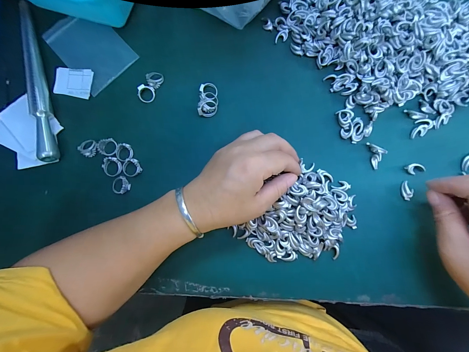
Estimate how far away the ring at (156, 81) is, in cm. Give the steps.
Edge pixels: (145, 78), (164, 78)
True span ≈ 2.4 cm
Span in pixels = 164 - 145 = 19 px
Focal length ≈ 220 px
Depth = focal length * true span / span in pixels = 220 * 2.4 / 19 = 27.8 cm
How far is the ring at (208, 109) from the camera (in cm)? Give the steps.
Edge pixels: (197, 108), (217, 108)
True span ≈ 2.5 cm
Span in pixels = 217 - 197 = 20 px
Depth = focal length * true span / span in pixels = 220 * 2.5 / 20 = 27.5 cm
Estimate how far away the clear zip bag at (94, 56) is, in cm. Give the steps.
Edge pixels: (65, 17), (117, 77)
True span ≈ 10.6 cm
Span in pixels = sqrt((117 - 65)^2 + (77 - 17)^2) = 79 px
Depth = focal length * true span / span in pixels = 220 * 10.6 / 79 = 29.5 cm
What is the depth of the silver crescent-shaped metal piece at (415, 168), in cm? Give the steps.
Edge pixels: (406, 171), (423, 165)
True span ≈ 2.1 cm
Span in pixels = sqrt((423 - 406)^2 + (171 - 165)^2) = 18 px
Depth = focal length * true span / span in pixels = 220 * 2.1 / 18 = 25.7 cm
